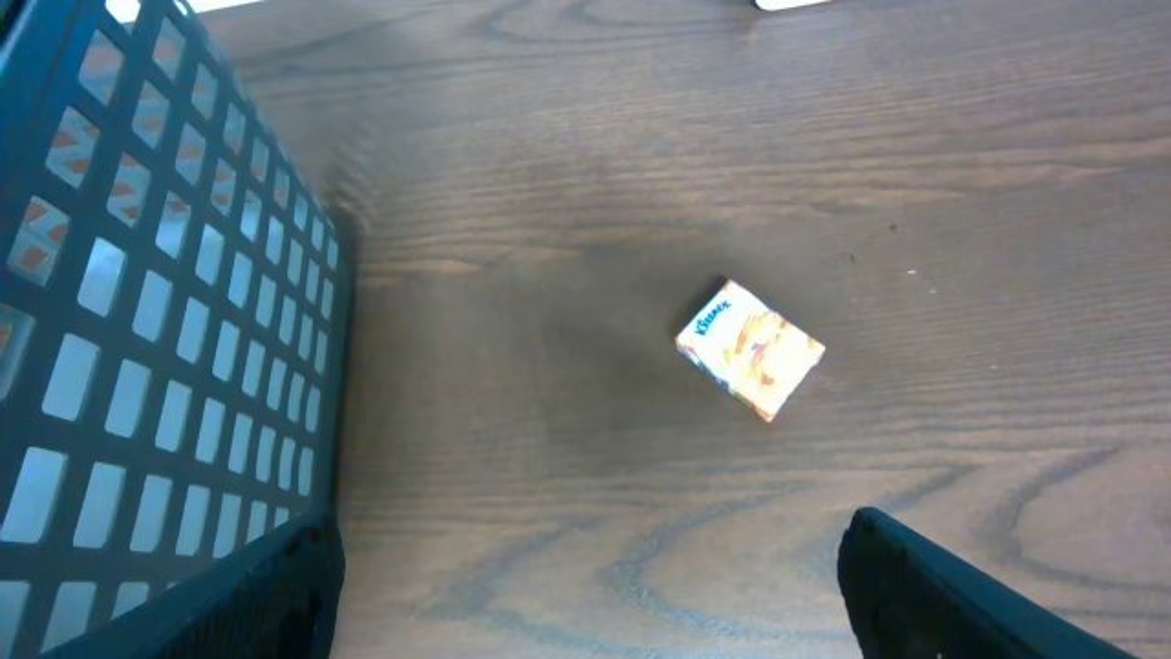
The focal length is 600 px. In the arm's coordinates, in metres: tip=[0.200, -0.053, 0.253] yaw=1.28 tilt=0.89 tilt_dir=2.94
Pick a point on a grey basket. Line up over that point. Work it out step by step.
Grey basket: pixel (176, 275)
Spot straight below the gripper: (635, 584)
Gap right in the picture ≈ -0.176 m
Gap up in the picture ≈ 0.108 m
Picture right, in the arm's axes = (cos(yaw), sin(yaw)) = (cos(1.28), sin(1.28)) = (0.287, 0.958)
Picture up, in the arm's axes = (-sin(yaw), cos(yaw)) = (-0.958, 0.287)
Move = gap right × picture right + gap up × picture up = -0.176 × (0.287, 0.958) + 0.108 × (-0.958, 0.287) = (-0.154, -0.138) m
New position = tip + move = (0.200, -0.053) + (-0.154, -0.138) = (0.046, -0.191) m
Distance to move = √((-0.154)² + (-0.138)²) = 0.207 m
Lined up before the move (within 0.02 m)? 0.207 ≥ 0.02, so no
